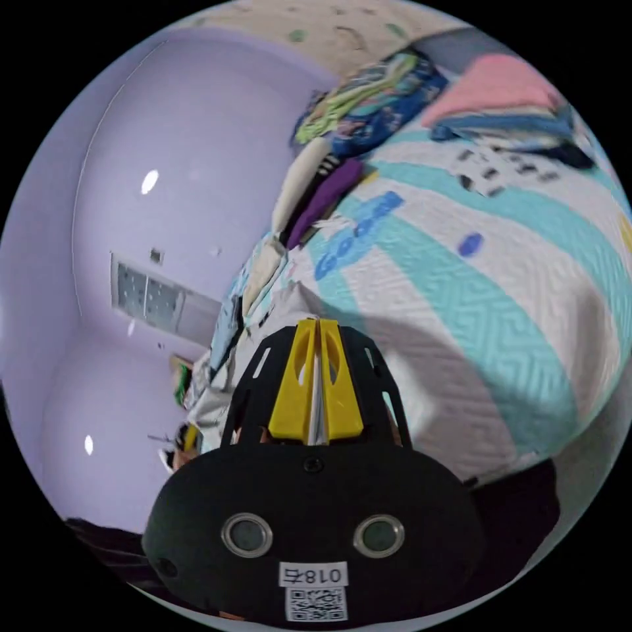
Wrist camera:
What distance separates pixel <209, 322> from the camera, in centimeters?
176.9 centimeters.
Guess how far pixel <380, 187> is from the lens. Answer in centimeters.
30.3 centimeters.
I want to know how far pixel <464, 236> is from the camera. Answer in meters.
0.142 meters.
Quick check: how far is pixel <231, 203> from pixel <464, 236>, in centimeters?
143.2 centimeters.
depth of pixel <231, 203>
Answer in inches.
42.6 inches.
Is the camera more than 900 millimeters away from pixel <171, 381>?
Yes.
